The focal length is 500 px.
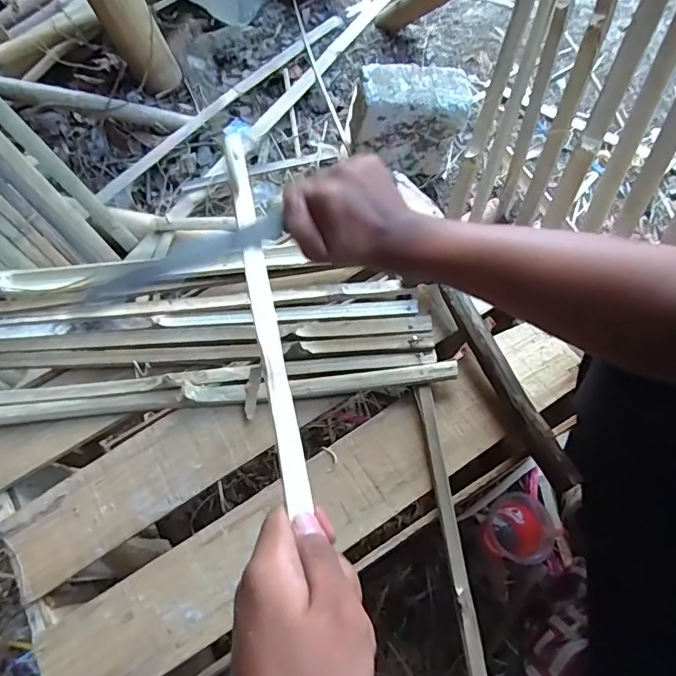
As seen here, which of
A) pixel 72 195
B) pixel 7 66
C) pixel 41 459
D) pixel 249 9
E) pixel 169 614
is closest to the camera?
pixel 169 614

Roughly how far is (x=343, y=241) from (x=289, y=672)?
0.972 feet

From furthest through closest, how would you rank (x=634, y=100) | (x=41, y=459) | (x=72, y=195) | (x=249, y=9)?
(x=249, y=9)
(x=72, y=195)
(x=634, y=100)
(x=41, y=459)

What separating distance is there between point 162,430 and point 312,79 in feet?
2.944

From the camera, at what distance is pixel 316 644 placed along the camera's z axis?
222 mm

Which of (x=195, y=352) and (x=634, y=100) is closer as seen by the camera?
(x=195, y=352)

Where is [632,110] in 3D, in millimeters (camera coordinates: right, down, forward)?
(393, -303, 661)

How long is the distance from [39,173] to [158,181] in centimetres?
27.6

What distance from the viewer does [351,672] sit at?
0.225 metres

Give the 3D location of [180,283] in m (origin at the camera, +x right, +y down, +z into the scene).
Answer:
(-0.185, -0.064, 0.584)

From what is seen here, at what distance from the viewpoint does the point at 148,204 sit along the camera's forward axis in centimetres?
102.3

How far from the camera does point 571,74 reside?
70.7cm

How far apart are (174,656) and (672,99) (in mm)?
831

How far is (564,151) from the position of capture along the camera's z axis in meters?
0.758

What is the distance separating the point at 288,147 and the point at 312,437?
623 millimetres

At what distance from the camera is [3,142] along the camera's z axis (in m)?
0.755

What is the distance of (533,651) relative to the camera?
520mm

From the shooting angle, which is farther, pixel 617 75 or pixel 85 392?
pixel 617 75

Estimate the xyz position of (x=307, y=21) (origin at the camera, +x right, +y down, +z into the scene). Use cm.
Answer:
(-7.2, -75.9, 119.0)

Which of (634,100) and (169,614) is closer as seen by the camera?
(169,614)

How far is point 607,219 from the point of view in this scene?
0.742 meters

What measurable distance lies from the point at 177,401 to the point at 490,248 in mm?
349

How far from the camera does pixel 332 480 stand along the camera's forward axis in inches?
19.35
